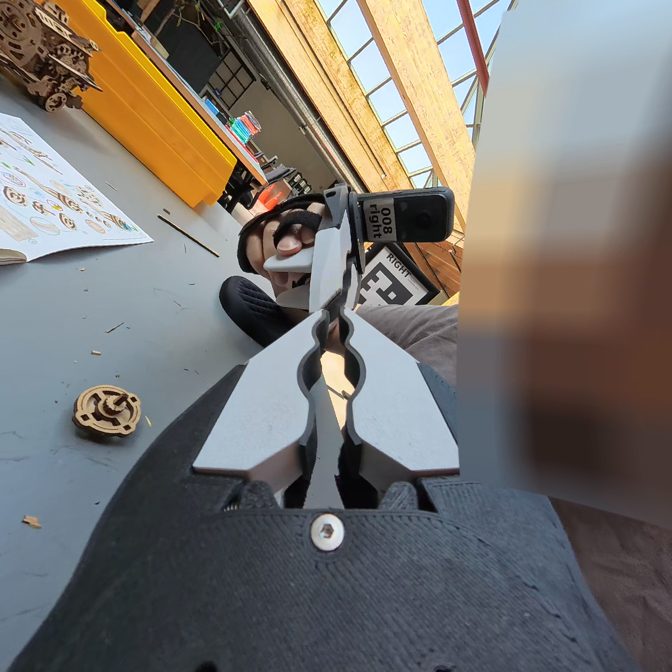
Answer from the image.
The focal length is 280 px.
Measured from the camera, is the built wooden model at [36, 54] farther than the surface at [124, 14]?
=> No
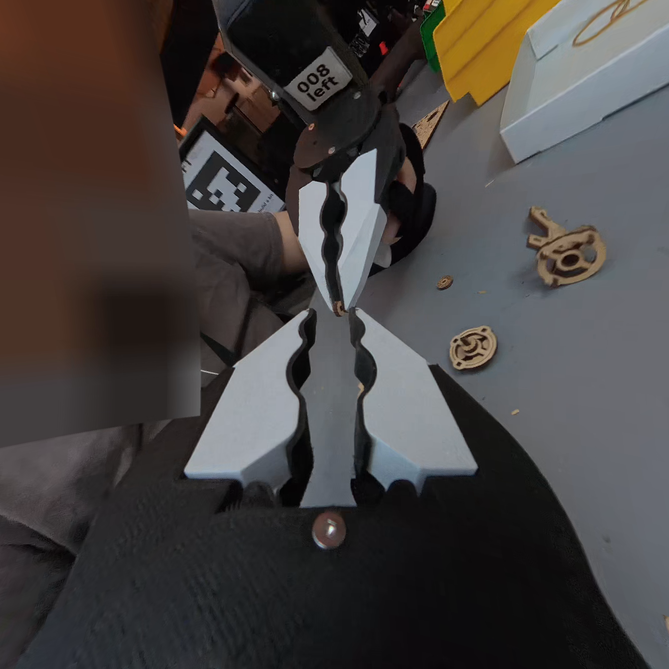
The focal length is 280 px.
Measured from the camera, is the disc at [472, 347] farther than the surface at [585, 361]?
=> Yes
